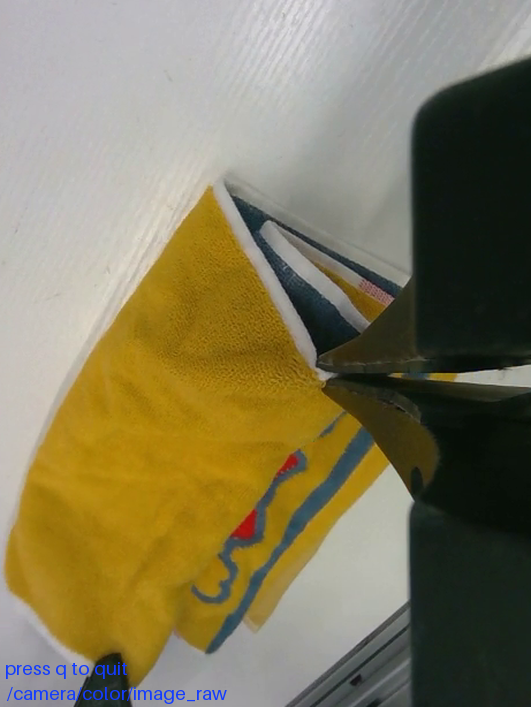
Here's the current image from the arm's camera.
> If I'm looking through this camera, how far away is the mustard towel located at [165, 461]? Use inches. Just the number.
8.3
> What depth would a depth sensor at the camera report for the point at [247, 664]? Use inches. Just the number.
13.3
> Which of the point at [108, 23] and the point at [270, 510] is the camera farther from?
point at [270, 510]
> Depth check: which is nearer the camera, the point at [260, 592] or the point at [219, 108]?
point at [219, 108]
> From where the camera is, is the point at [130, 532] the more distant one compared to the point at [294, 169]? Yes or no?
yes
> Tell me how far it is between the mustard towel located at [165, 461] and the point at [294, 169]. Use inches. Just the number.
5.6
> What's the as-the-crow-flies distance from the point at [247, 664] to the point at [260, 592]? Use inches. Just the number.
3.8
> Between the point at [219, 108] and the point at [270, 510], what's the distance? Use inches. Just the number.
8.0
